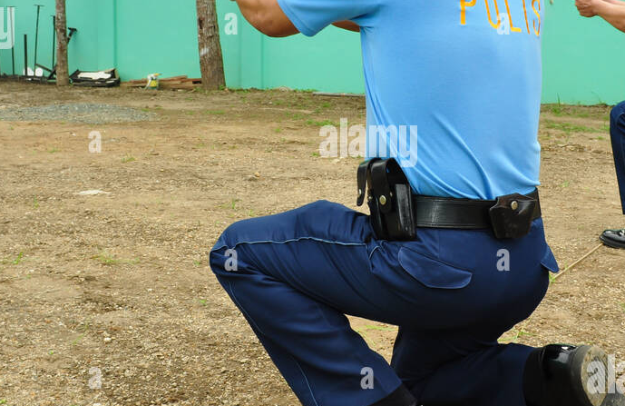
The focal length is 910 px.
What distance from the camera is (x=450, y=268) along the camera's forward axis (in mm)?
2037

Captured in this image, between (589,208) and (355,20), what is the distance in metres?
3.73

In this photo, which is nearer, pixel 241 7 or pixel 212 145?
pixel 241 7

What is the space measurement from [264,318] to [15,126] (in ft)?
24.5

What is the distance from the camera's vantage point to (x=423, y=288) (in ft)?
6.71

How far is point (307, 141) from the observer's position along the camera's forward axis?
8454 mm

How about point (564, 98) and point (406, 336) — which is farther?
point (564, 98)

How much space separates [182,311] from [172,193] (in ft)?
7.77

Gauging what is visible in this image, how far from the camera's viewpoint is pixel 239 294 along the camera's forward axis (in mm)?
2241

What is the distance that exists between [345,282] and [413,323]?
19cm

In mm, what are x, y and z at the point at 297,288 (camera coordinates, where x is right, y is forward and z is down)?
(-36, 2183, 204)

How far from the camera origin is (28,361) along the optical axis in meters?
2.96

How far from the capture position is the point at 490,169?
2116 mm

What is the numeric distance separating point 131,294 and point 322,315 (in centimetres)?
169

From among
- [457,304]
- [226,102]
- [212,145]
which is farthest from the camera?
[226,102]

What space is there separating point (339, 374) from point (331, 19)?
0.86 m

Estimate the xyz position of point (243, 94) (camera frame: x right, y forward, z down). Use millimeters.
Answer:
(-1022, 13615, -1611)

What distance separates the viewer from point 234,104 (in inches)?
470

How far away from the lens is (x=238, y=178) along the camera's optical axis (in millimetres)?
6378

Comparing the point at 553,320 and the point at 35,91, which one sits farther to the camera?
the point at 35,91

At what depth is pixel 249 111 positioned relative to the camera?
36.4 ft

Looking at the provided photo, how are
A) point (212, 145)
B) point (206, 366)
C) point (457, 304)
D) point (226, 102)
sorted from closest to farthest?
point (457, 304) < point (206, 366) < point (212, 145) < point (226, 102)

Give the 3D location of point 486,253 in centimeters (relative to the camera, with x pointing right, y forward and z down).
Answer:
(40, 208, 12)
